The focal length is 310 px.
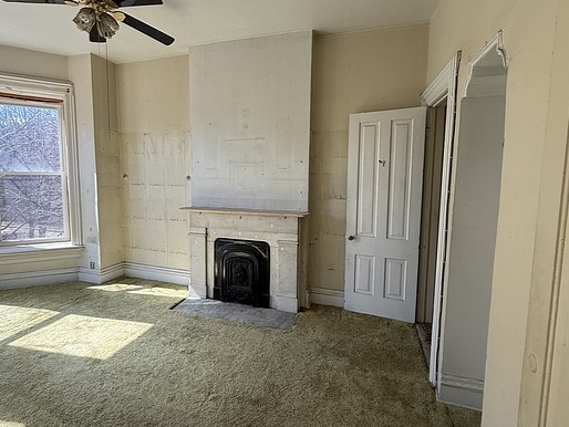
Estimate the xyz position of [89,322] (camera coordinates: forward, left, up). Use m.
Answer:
(3.10, 1.92, -1.07)

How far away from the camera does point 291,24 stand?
3.03 m

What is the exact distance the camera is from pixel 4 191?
3820 millimetres

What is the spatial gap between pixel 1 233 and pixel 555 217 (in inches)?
206

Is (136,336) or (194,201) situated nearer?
(136,336)

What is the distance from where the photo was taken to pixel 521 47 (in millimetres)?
1147

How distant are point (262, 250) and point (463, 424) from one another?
2.20 m

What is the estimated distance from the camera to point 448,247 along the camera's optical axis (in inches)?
78.6

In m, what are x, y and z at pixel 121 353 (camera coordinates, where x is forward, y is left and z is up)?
(2.60, 1.34, -1.14)

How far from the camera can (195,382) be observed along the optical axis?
2.29 meters

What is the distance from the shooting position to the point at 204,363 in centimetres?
250

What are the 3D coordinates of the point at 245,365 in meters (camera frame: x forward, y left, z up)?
(2.49, 0.31, -1.18)

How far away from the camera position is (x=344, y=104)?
3298 millimetres

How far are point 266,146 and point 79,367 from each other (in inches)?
102

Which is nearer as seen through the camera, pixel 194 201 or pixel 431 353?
pixel 431 353

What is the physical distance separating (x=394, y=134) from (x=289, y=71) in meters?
1.29

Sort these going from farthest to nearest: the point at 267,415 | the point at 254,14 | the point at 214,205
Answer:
the point at 214,205
the point at 254,14
the point at 267,415

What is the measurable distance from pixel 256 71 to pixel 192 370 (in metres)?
2.95

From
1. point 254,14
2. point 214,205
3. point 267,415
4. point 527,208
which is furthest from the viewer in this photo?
point 214,205

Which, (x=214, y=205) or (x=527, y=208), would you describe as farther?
(x=214, y=205)

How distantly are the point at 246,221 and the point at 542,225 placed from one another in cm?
300

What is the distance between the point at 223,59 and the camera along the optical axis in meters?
3.49

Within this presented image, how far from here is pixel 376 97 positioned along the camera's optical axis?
10.5ft
